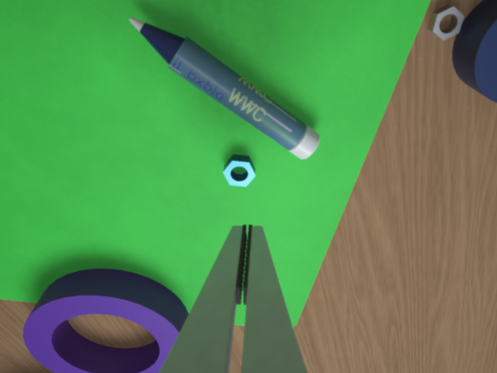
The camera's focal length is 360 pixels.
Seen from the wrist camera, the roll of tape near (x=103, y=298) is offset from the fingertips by 98 mm left.
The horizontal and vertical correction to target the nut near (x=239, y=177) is 7 mm left and 10 mm up.
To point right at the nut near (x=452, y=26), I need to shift 99 mm right and 92 mm up.
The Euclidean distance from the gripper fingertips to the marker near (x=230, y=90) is 70 mm.
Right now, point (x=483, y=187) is 155 mm from the gripper tips.
